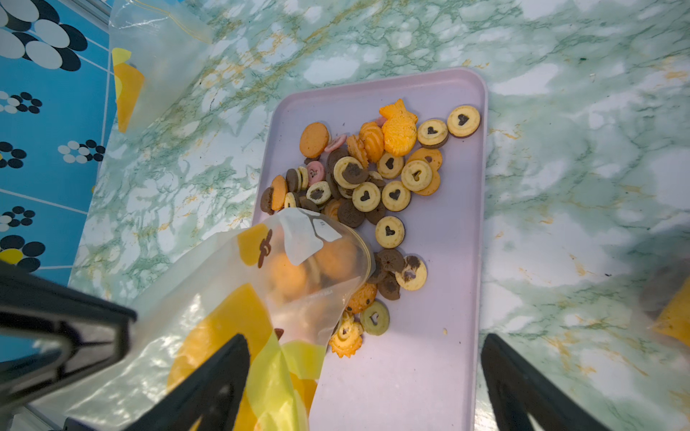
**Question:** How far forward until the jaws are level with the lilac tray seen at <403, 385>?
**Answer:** About 0.07 m, forward only.

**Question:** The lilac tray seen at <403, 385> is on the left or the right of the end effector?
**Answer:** Looks like right.

